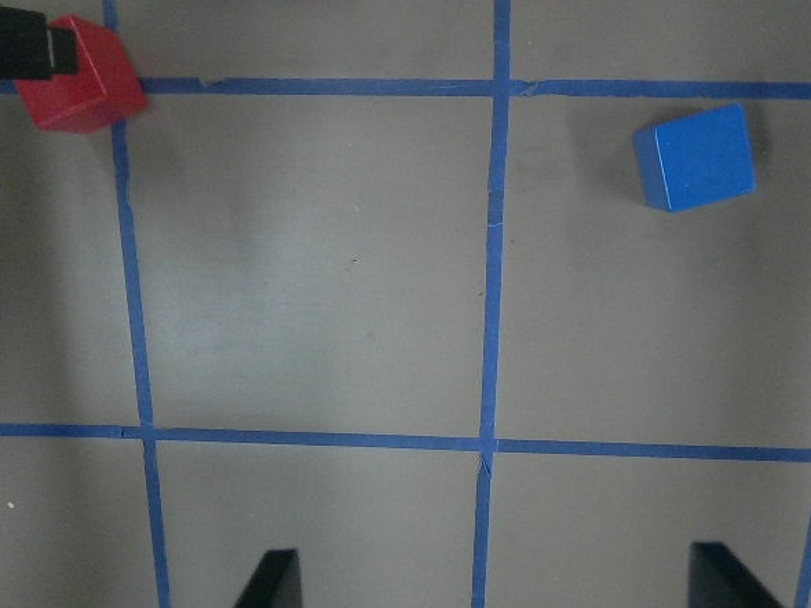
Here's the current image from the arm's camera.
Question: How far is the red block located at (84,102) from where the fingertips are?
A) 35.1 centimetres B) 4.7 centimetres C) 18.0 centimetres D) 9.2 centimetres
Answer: A)

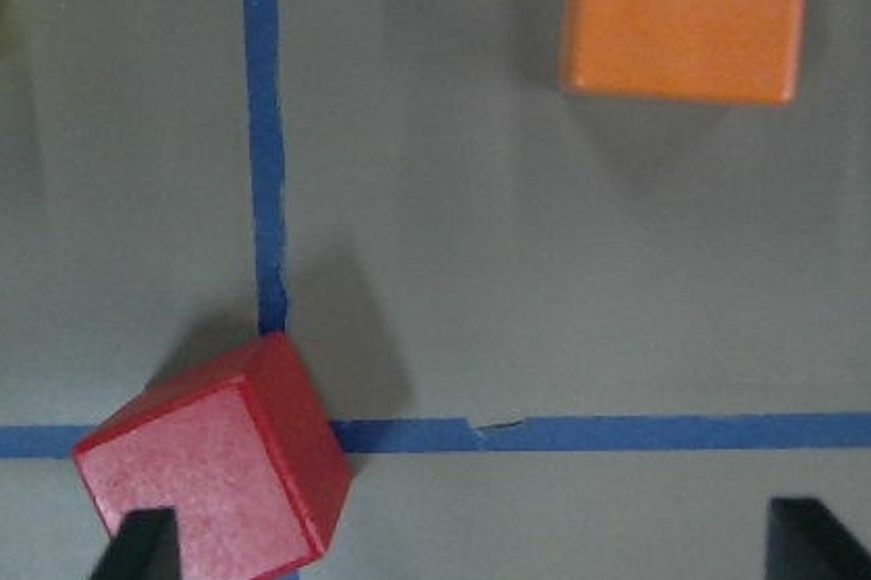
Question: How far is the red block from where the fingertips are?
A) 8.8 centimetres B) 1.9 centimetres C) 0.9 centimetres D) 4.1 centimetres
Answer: A)

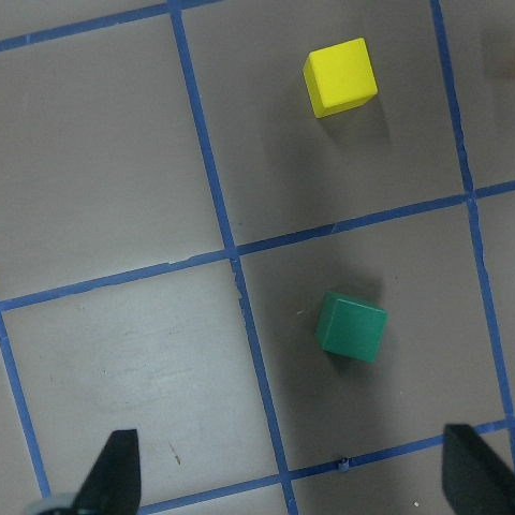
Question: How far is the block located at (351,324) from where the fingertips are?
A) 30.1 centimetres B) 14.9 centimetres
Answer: A)

